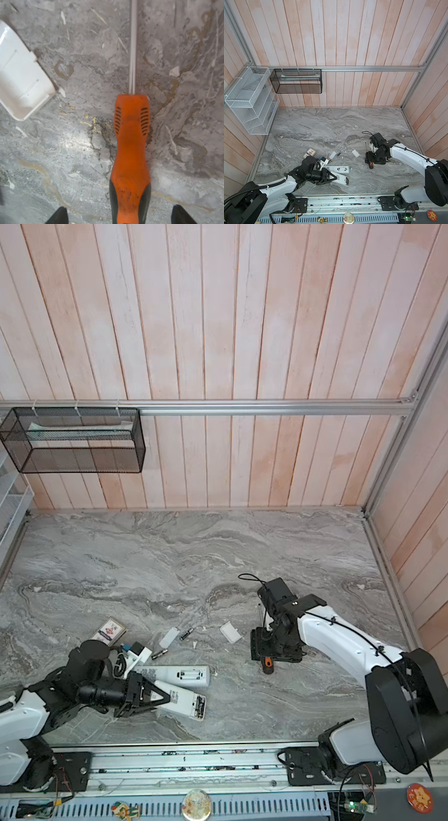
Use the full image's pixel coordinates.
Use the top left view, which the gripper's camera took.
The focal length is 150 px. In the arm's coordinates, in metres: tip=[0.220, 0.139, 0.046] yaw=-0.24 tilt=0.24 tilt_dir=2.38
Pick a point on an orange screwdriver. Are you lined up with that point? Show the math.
Orange screwdriver: at (130, 160)
Where the gripper would land: (118, 206)
Error right in the image ≈ 0.006 m
Error up in the image ≈ 0.030 m
Image right, in the arm's axes = (cos(yaw), sin(yaw)) = (cos(-0.24), sin(-0.24)) = (0.971, -0.238)
Image up, in the arm's axes = (-sin(yaw), cos(yaw)) = (0.238, 0.971)
Move = error right × image right + error up × image up = 0.006 × (0.971, -0.238) + 0.030 × (0.238, 0.971) = (0.013, 0.028) m
Target = tip + move = (0.220, 0.139) + (0.013, 0.028) = (0.233, 0.167) m
Length of the move = √(0.013² + 0.028²) = 0.031 m
Lined up (within 0.02 m)? 0.031 ≥ 0.02, so no
